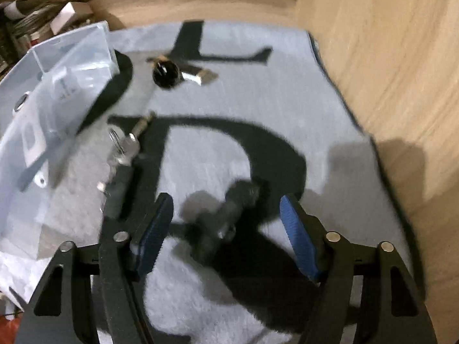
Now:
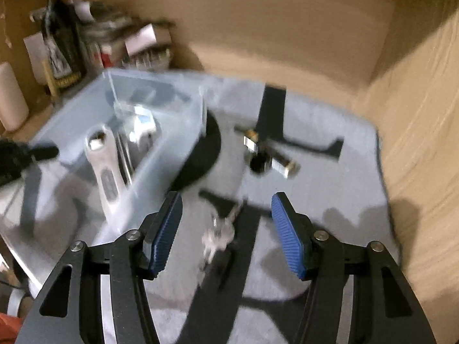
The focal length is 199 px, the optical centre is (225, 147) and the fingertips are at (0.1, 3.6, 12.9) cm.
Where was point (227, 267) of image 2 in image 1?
[132, 185]
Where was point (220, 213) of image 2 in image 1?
[126, 131]
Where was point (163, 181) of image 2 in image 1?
[76, 119]
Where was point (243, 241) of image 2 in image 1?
[150, 154]
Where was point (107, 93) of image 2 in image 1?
[32, 64]
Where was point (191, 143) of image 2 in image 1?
[104, 81]
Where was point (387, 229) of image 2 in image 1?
[346, 123]
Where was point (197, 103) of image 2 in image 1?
[103, 45]
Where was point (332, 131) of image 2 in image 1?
[256, 42]
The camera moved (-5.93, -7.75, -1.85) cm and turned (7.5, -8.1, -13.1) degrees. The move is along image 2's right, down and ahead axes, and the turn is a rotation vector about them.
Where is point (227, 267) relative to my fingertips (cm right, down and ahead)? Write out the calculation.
In image 1: (132, 185)
Lens distortion: too large to triangulate
Depth by eye ≈ 16.0 cm
Right of the camera ≈ 0.2 cm
Down from the camera ≈ 11.1 cm
From the fingertips = (right, down, depth) - fingertips = (0.2, 11.1, 16.0) - (0.1, 3.6, 12.9) = (0.1, 7.5, 3.1) cm
Would closing now pinch that exact spot? no
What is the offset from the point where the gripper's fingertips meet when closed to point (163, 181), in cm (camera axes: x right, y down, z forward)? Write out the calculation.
In image 1: (76, 119)
Lens distortion: too large to triangulate
Depth by eye ≈ 19.2 cm
Right of the camera ≈ -6.2 cm
Down from the camera ≈ 3.4 cm
From the fingertips = (right, down, depth) - fingertips = (-6.2, 3.4, 19.2) - (0.1, 3.6, 12.9) = (-6.3, -0.2, 6.3) cm
Would closing now pinch that exact spot? no
